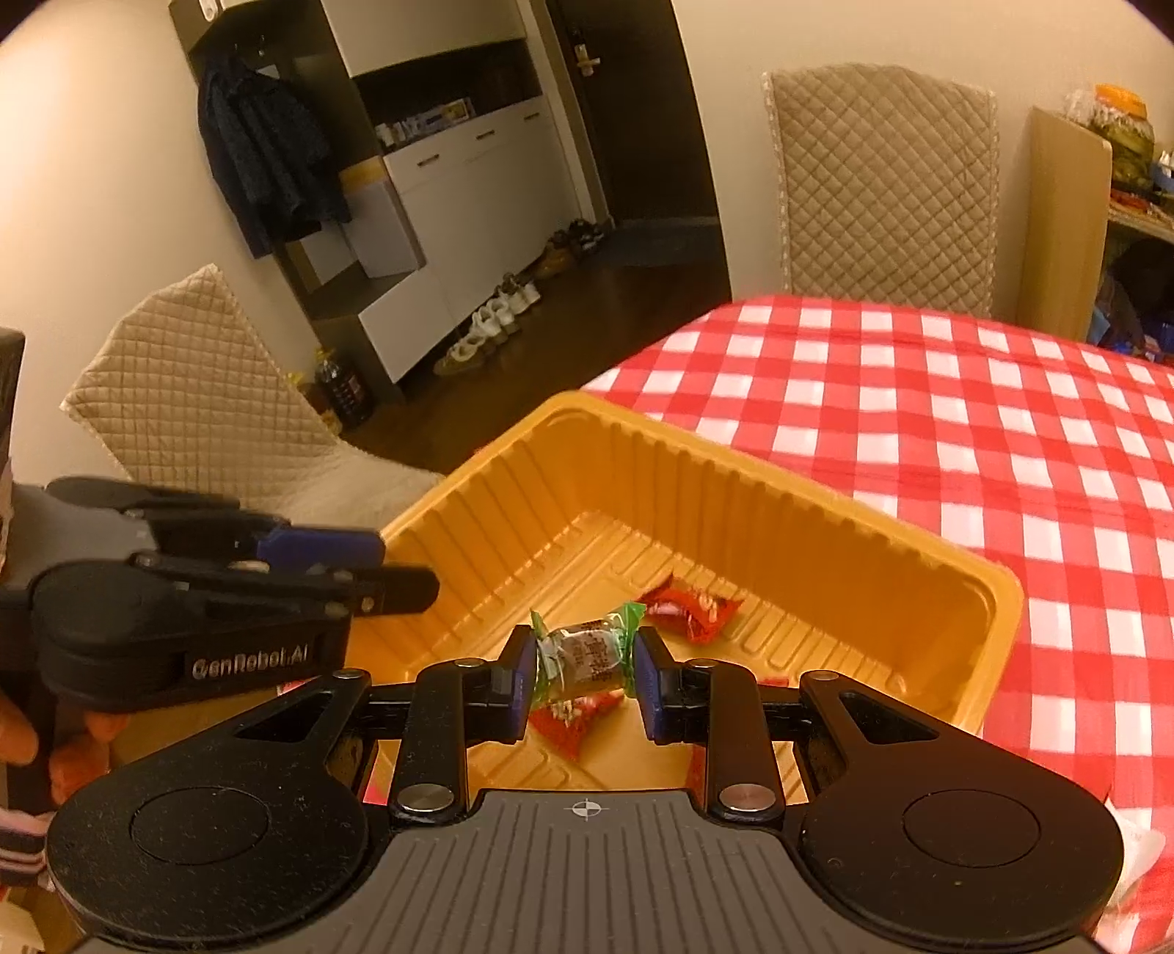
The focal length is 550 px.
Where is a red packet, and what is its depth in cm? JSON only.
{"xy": [679, 607], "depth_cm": 25.5}
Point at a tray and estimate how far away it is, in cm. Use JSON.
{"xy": [580, 508], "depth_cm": 33.5}
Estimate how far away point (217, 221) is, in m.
1.42
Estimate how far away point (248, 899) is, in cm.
3.5
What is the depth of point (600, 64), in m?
2.16
